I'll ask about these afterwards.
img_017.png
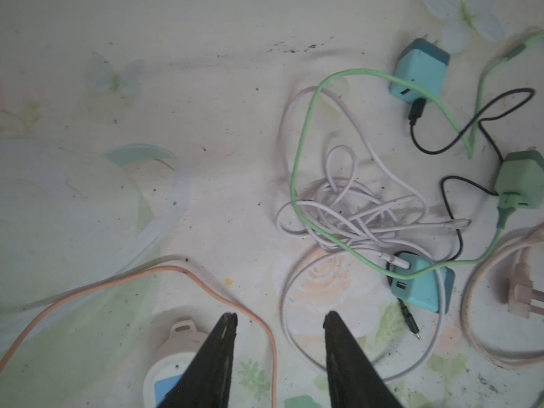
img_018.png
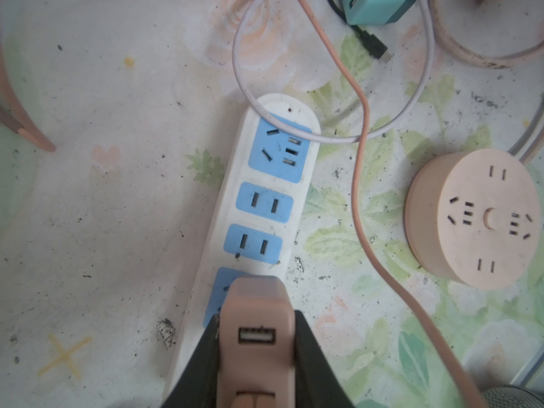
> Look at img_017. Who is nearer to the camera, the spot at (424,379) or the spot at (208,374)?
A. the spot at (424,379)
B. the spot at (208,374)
B
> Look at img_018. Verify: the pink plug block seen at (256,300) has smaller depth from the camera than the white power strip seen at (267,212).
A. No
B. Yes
B
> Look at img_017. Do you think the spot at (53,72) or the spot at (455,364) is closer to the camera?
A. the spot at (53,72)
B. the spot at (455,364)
A
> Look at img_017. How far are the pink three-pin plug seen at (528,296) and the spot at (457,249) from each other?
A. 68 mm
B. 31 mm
A
